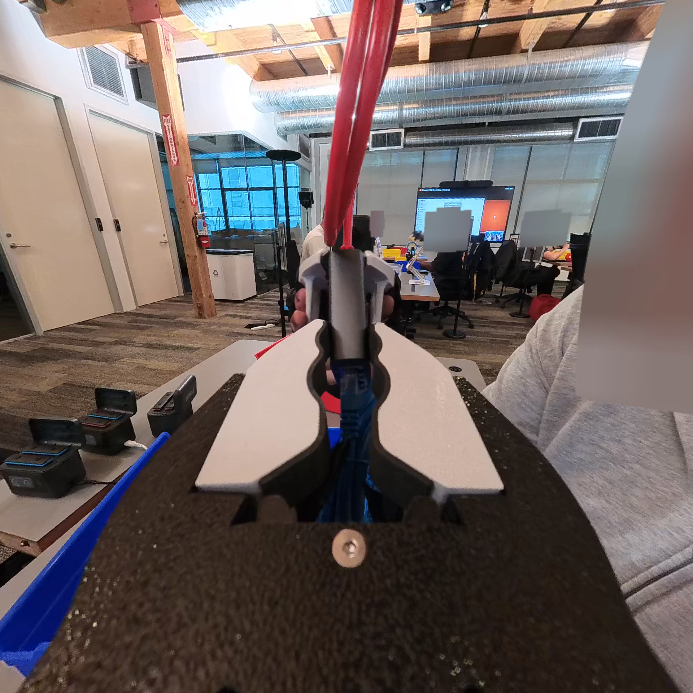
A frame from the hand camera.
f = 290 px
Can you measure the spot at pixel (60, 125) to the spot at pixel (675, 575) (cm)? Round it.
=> ~522 cm
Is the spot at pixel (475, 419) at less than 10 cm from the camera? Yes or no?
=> yes
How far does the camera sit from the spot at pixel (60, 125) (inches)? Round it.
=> ~126 in
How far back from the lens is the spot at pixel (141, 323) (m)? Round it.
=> ~3.56 m
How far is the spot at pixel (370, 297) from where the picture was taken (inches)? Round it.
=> ~9 in
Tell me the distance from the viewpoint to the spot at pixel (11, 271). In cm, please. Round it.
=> ~288 cm
